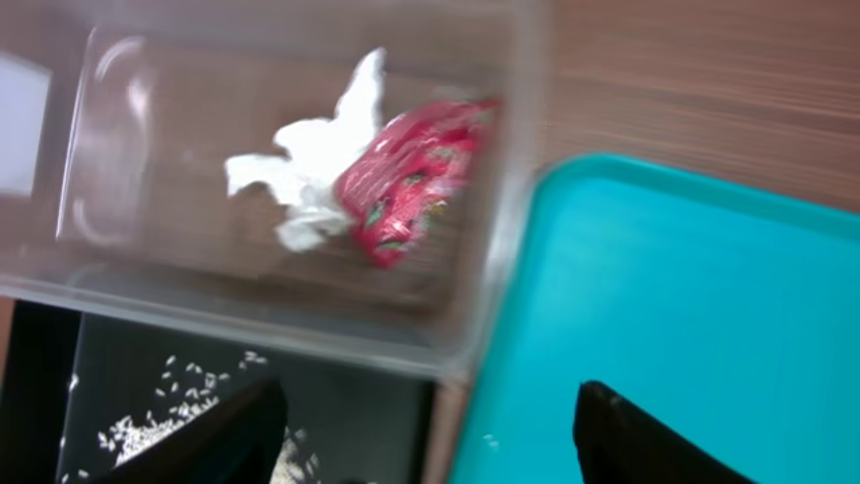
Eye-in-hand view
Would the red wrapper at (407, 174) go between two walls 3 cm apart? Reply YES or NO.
NO
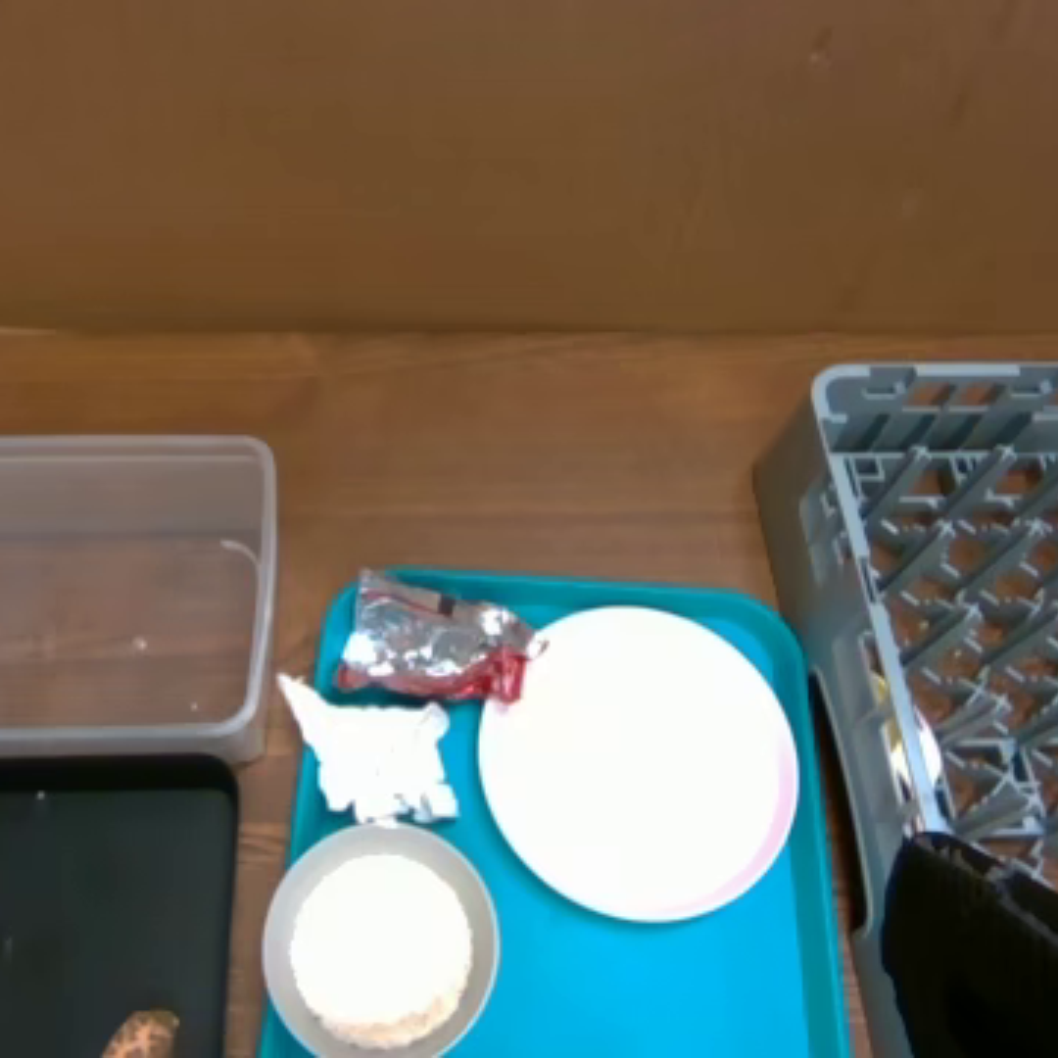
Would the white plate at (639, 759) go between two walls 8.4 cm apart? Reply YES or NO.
NO
